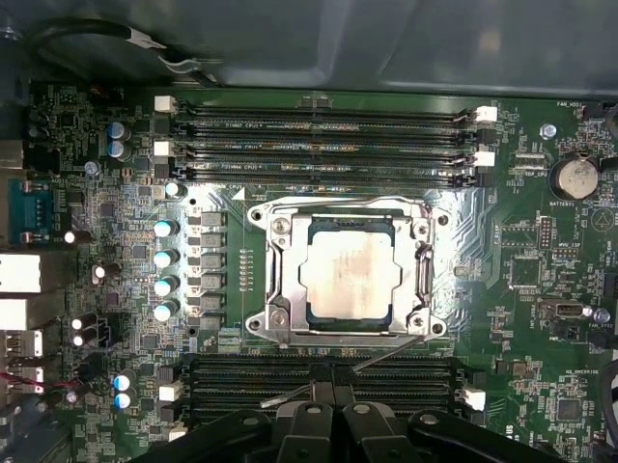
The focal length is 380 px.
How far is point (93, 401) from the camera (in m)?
0.199
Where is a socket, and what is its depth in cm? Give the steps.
Position in the image: (273, 289)
Endpoints: (265, 275), (431, 278)
Apparent size = √((431 − 265)² + (278 − 275)²) = 166 px
Actual size ≈ 8.4 cm
Distance = focal length × actual size ÷ apparent size = 380 × 8.4 ÷ 166 = 19.2 cm
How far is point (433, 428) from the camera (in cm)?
10.3
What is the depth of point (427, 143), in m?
0.192
